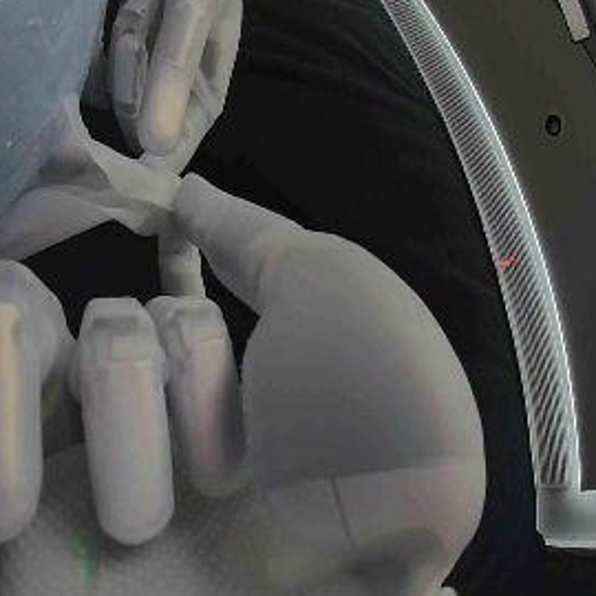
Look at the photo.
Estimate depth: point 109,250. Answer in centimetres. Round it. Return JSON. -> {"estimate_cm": 53}
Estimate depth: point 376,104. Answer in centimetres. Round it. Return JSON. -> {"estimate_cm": 113}
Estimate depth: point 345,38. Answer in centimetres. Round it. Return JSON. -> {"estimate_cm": 114}
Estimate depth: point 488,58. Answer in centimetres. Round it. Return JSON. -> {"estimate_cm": 111}
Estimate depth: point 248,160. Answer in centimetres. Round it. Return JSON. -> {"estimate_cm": 75}
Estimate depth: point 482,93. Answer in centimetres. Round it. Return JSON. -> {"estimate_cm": 119}
